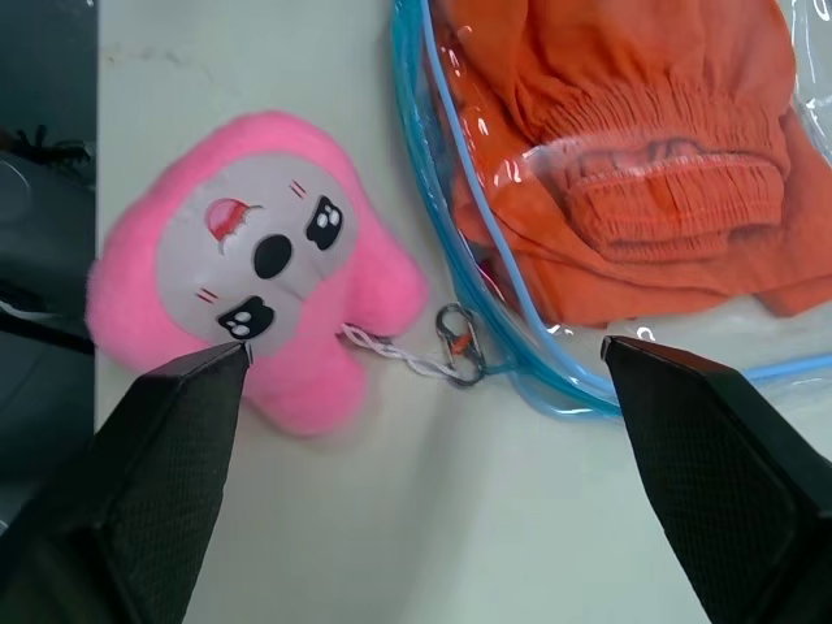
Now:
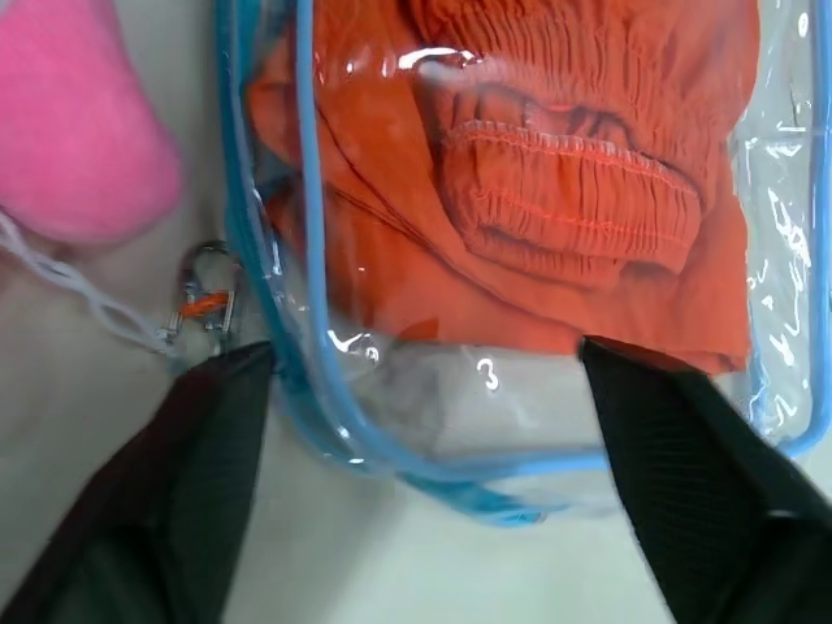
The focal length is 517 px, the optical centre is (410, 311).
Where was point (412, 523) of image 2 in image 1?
[620, 459]
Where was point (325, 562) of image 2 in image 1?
[569, 492]
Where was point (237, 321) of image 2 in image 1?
[474, 354]
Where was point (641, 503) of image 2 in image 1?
on the gripper
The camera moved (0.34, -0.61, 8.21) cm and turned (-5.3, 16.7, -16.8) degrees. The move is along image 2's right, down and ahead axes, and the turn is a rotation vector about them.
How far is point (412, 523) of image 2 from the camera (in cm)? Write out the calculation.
In image 1: (620, 459)
Lens distortion: small
Without the rotation = (620, 459) rotated by (5.3, -16.7, 16.8) degrees = (418, 430)
Disparity in y = 430 - 523 = -93 px
Pixels from centre = 430 - 311 = 119 px
Depth = (focal length * move down - pixels from centre * move ahead) / disparity = (517 * (-0.61) - 119 * 8.21) / (-93) = (-315.37 - 976.99) / (-93) = -1292.36 / (-93) = 13.9 cm
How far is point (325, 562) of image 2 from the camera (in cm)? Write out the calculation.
In image 1: (569, 492)
Lens distortion: small
Without the rotation = (569, 492) rotated by (5.3, -16.7, 16.8) degrees = (365, 450)
Disparity in y = 450 - 562 = -112 px
Pixels from centre = 450 - 311 = 139 px
Depth = (focal length * move down - pixels from centre * move ahead) / disparity = (517 * (-0.61) - 139 * 8.21) / (-112) = (-315.37 - 1141.19) / (-112) = -1456.56 / (-112) = 13.0 cm
